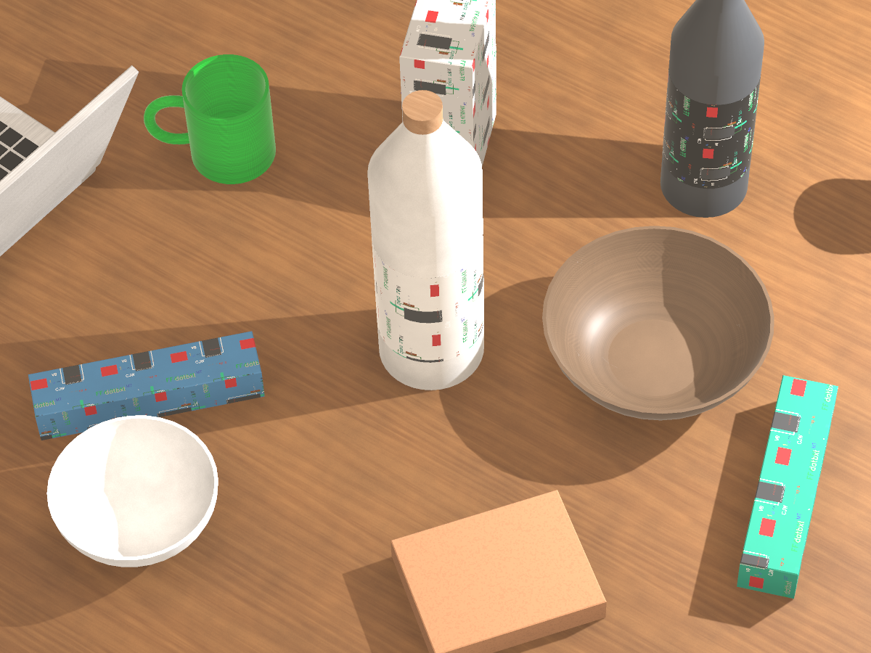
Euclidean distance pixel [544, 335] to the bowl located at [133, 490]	1.2 feet.
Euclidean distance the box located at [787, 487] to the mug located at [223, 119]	1.9 feet.
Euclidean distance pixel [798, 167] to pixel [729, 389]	0.9 feet.
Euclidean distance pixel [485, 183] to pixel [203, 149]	0.8 feet.
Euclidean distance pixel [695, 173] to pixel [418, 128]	1.2 feet.
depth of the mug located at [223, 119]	7.6 feet.
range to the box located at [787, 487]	7.0 feet.
